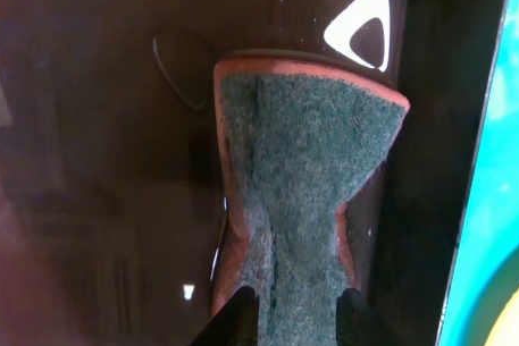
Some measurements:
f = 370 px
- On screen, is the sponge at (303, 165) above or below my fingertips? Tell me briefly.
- In the picture, the sponge at (303, 165) is above the fingertips.
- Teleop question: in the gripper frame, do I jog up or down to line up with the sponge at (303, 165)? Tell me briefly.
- Go up.
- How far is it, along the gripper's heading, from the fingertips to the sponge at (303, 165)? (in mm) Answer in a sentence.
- The sponge at (303, 165) lies ahead of the gripper tips, along the gripper axis, by 17mm.
